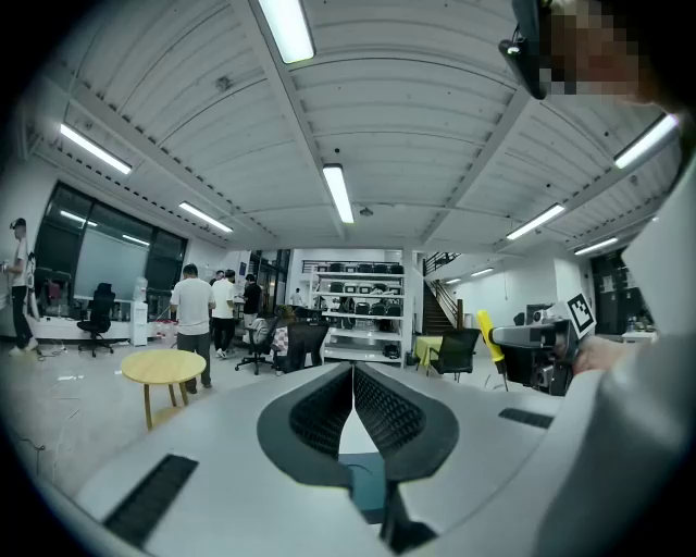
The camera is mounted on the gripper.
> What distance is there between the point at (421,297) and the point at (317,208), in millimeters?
4279 mm
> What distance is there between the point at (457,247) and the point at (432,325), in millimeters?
2728 mm
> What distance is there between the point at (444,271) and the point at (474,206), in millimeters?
3345 mm
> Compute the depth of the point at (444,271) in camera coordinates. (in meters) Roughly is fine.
Somewhere near 5.19 m.
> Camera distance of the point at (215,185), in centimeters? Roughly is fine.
About 197 cm from the camera.
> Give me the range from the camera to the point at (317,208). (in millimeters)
Close to 2790 mm.
